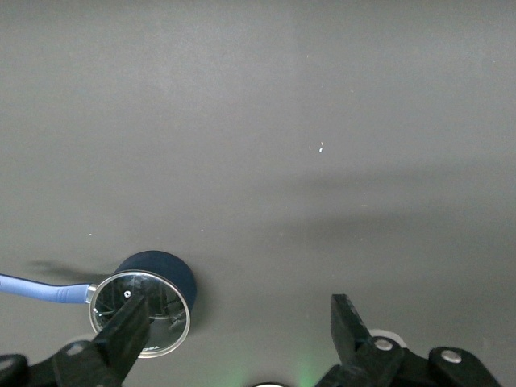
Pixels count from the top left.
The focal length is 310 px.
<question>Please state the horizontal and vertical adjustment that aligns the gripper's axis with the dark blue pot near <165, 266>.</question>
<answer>15.9 centimeters left, then 9.5 centimeters down</answer>
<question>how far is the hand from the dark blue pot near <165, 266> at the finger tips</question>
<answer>42.4 centimeters</answer>
